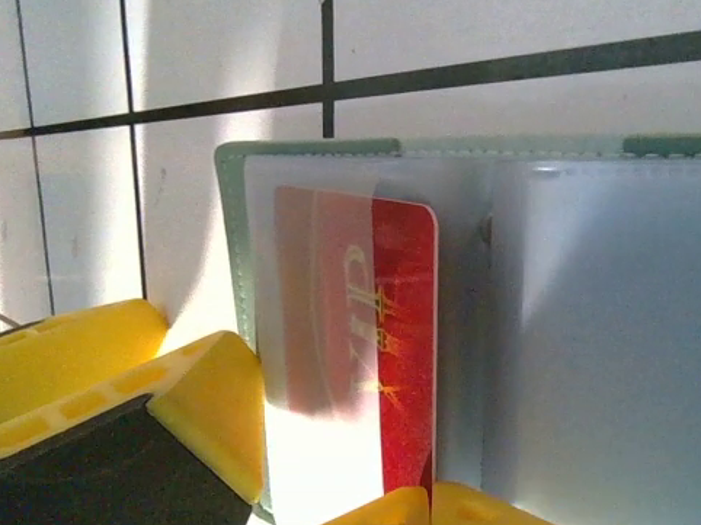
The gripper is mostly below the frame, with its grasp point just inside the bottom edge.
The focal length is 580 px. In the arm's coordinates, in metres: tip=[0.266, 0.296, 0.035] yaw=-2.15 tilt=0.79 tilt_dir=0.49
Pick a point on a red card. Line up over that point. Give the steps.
Red card: at (405, 357)
Spot straight below the gripper: (488, 483)
Gap right in the image ≈ -0.010 m
Gap up in the image ≈ 0.024 m
Image right, in the arm's axes = (cos(yaw), sin(yaw)) = (cos(-2.15), sin(-2.15)) = (-0.547, -0.837)
Image up, in the arm's axes = (-sin(yaw), cos(yaw)) = (0.837, -0.547)
Move = gap right × image right + gap up × image up = -0.010 × (-0.547, -0.837) + 0.024 × (0.837, -0.547) = (0.026, -0.005) m
New position = tip + move = (0.266, 0.296) + (0.026, -0.005) = (0.292, 0.291) m
Length of the move = √(0.026² + (-0.005)²) = 0.026 m
Already lined up (within 0.02 m)? 0.026 ≥ 0.02, so no
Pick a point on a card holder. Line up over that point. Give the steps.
Card holder: at (677, 329)
Spot straight below the gripper: (488, 483)
Gap right in the image ≈ 0.033 m
Gap up in the image ≈ 0.032 m
Image right, in the arm's axes = (cos(yaw), sin(yaw)) = (cos(-2.15), sin(-2.15)) = (-0.547, -0.837)
Image up, in the arm's axes = (-sin(yaw), cos(yaw)) = (0.837, -0.547)
Move = gap right × image right + gap up × image up = 0.033 × (-0.547, -0.837) + 0.032 × (0.837, -0.547) = (0.009, -0.045) m
New position = tip + move = (0.266, 0.296) + (0.009, -0.045) = (0.275, 0.251) m
Length of the move = √(0.009² + (-0.045)²) = 0.046 m
Already lined up (within 0.02 m)? 0.046 ≥ 0.02, so no
